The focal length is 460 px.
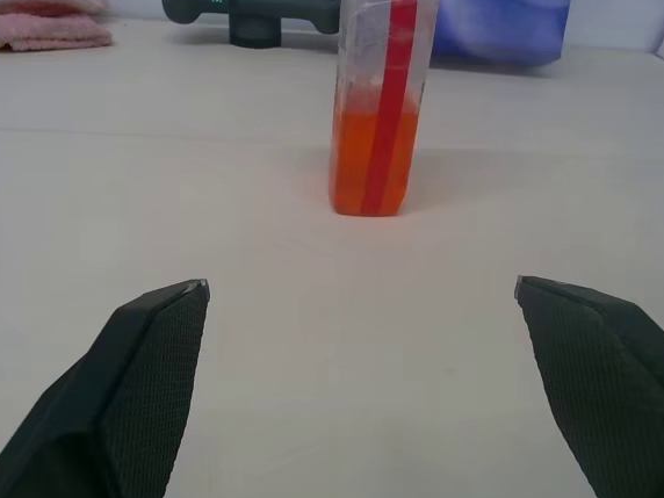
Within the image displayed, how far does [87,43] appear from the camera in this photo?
49.9cm

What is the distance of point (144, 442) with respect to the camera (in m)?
0.068

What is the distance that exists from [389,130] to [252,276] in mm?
102

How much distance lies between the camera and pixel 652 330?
0.071 m

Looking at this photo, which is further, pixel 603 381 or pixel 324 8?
pixel 324 8

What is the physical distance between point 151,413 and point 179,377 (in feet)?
0.043

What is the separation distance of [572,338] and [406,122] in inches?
6.87

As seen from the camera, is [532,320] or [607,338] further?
[532,320]

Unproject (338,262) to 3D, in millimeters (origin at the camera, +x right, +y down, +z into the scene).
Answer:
(3, 7, 231)

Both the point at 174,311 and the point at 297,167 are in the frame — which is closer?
the point at 174,311

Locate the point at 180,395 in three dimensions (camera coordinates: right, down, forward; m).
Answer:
(-0.028, 0.027, 0.083)

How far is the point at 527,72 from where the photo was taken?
54.2 centimetres

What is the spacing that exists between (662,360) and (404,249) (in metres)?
0.181

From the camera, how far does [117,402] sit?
61 millimetres

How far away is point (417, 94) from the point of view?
9.04 inches

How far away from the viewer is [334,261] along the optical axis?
0.759 ft

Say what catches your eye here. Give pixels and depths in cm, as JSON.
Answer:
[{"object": "orange-red drink", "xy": [370, 164], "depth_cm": 24.7}]

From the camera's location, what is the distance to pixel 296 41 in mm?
582
